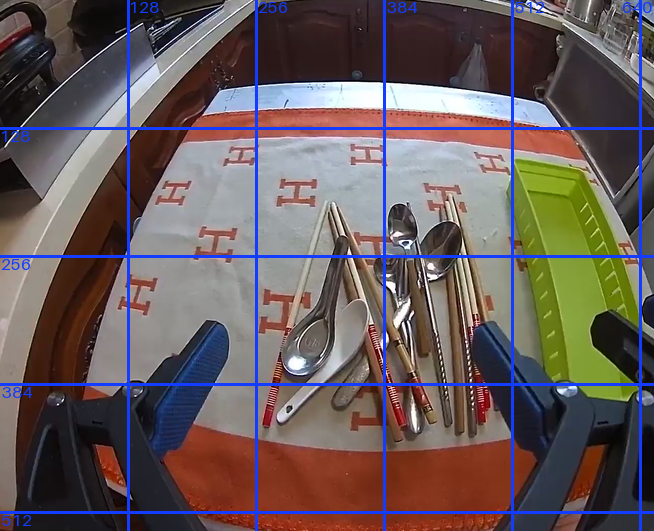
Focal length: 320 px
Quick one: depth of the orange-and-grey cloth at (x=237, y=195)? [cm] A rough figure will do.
37 cm.
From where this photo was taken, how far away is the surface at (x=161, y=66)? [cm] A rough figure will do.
42 cm.
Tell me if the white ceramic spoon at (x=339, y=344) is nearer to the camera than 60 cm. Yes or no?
Yes.
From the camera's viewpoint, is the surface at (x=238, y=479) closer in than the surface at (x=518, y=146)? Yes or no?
Yes.
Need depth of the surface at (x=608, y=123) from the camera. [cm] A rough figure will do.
57 cm.
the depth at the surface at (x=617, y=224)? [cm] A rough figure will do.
31 cm.
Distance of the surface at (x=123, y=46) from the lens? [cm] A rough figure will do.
34 cm.
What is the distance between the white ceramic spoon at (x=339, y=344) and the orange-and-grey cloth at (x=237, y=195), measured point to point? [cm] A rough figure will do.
22 cm.
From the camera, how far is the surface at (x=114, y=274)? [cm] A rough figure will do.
39 cm.
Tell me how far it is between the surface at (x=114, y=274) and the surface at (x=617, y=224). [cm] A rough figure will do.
74 cm.
